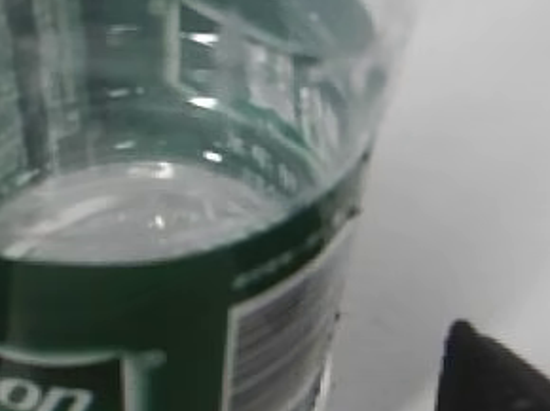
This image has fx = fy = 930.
Who's farther from the camera here, the point at column 329, row 400 or the point at column 404, row 220? the point at column 404, row 220
Who's farther from the camera here, the point at column 129, row 351 or the point at column 459, row 324? the point at column 459, row 324
Who's farther from the camera here, the point at column 442, row 192 or the point at column 209, row 381? the point at column 442, row 192
